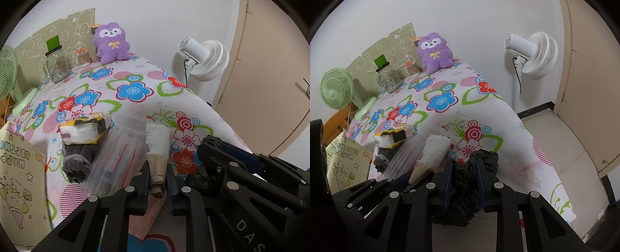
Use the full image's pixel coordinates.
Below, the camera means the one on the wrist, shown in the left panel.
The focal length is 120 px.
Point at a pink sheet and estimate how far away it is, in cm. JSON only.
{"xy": [153, 213], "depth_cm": 10.4}
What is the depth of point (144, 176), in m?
0.09
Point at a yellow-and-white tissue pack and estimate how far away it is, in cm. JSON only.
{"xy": [85, 130], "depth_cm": 11.3}
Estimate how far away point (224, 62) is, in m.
0.44
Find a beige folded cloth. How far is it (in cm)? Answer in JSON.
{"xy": [157, 168], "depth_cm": 10.4}
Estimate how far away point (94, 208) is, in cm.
5.5
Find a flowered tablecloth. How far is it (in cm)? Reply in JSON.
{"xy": [134, 93], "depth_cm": 23.9}
